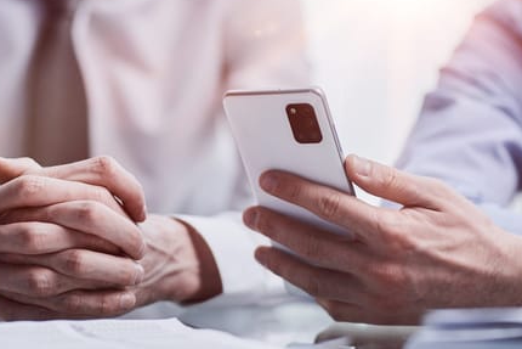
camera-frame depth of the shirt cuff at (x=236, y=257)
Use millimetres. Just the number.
1028

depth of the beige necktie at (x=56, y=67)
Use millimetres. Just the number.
1320

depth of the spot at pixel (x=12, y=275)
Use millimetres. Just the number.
891

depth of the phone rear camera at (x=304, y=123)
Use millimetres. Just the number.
857

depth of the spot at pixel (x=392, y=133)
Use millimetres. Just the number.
1759

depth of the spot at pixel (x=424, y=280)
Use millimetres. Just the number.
885

